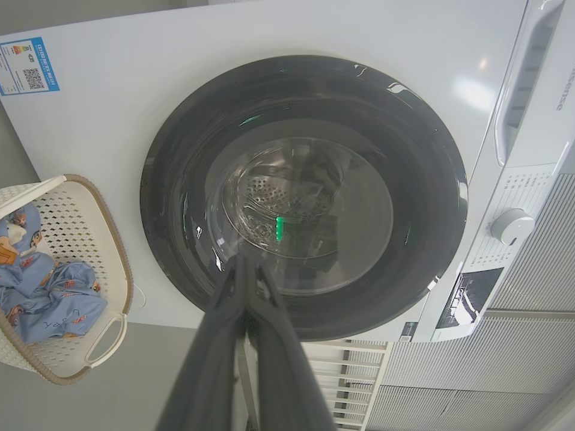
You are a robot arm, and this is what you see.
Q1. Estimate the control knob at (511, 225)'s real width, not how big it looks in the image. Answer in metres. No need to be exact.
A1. 0.05 metres.

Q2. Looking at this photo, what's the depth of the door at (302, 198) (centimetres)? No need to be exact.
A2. 48 centimetres.

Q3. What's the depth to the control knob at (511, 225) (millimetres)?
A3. 395 millimetres.

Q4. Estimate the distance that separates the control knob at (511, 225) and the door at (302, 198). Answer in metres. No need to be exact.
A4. 0.29 metres.

